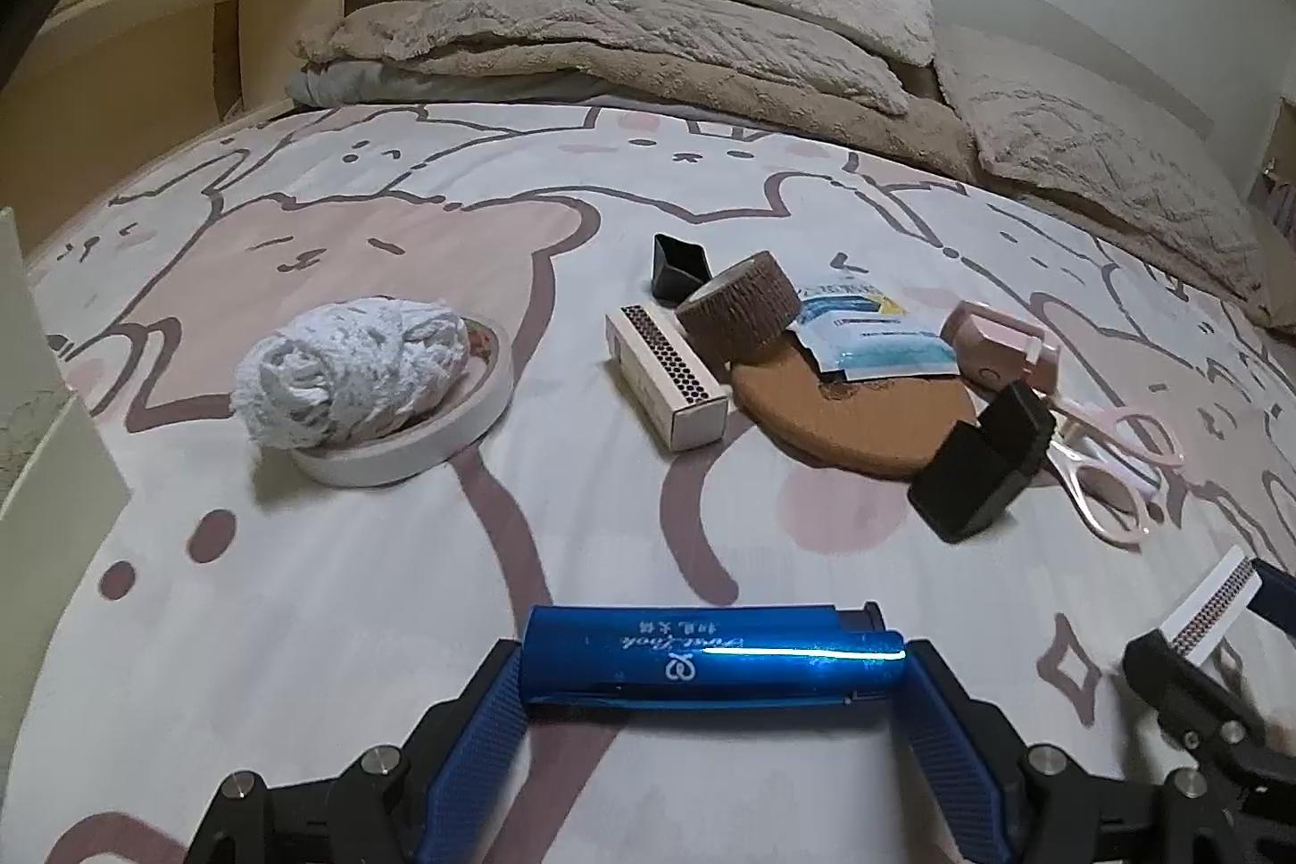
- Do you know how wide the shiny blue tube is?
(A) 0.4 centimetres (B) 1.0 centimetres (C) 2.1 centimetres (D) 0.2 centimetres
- C
